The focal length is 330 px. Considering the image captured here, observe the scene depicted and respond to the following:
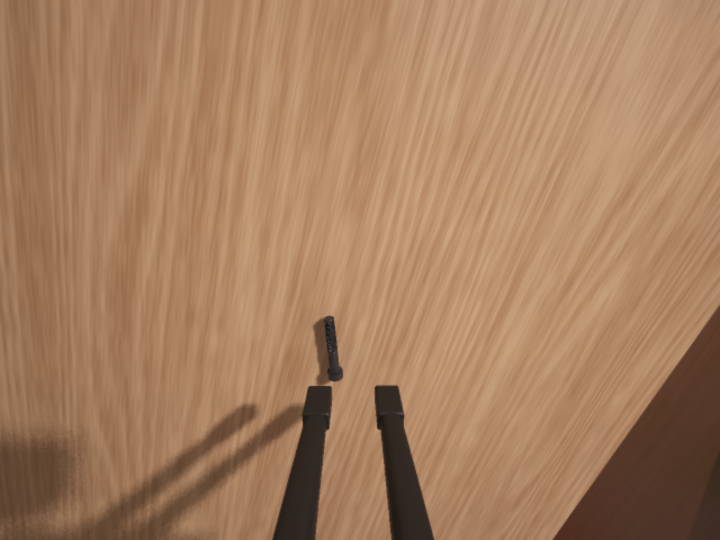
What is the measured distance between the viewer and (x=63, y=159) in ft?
0.416

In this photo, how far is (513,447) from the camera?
0.652 ft

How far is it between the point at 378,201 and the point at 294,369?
94 mm

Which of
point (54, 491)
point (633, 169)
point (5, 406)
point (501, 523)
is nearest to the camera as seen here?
point (633, 169)

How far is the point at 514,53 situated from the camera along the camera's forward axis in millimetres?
124

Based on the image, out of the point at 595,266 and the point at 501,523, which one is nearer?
the point at 595,266

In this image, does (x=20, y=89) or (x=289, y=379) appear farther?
(x=289, y=379)

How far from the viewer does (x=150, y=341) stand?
15.7cm

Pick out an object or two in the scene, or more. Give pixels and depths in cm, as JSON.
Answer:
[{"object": "bolt", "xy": [332, 350], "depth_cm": 15.8}]

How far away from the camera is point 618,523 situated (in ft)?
4.263

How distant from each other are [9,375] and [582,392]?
0.294 meters

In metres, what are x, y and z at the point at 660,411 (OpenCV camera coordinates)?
(0.993, 0.466, 1.096)

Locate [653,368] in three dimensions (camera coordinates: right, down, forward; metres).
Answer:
(0.162, 0.055, 0.184)

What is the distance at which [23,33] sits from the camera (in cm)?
11.2

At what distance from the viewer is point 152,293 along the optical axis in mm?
149

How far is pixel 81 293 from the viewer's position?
0.480 feet

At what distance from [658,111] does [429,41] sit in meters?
0.099

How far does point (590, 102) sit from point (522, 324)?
3.98 inches
